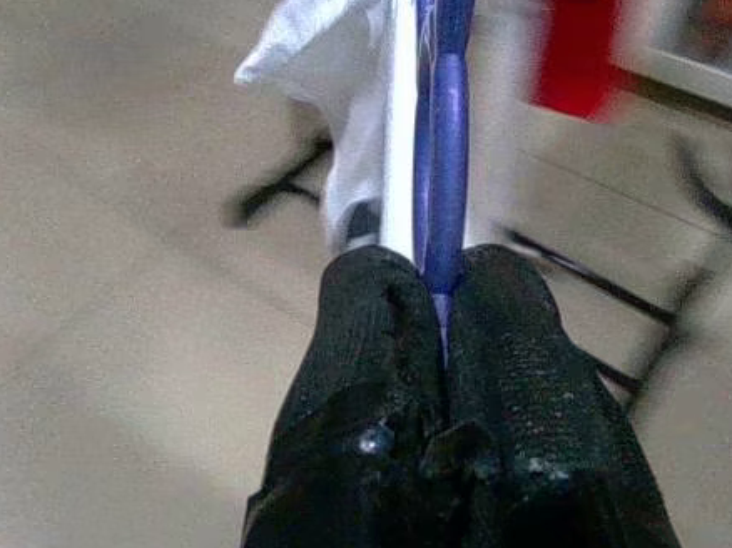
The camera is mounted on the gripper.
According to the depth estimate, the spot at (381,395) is 6.3 cm from the camera.
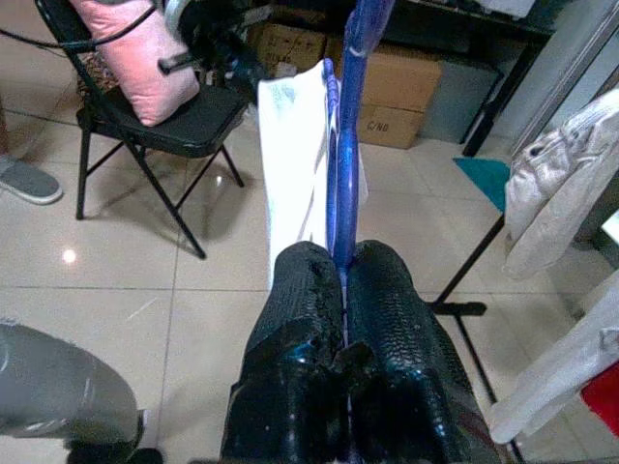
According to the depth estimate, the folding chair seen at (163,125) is 97.0 cm from the camera.
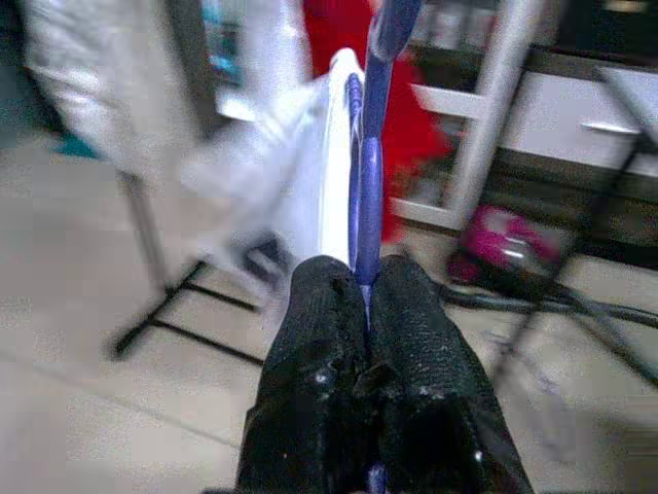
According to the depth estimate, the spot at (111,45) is 52.2 cm from the camera.
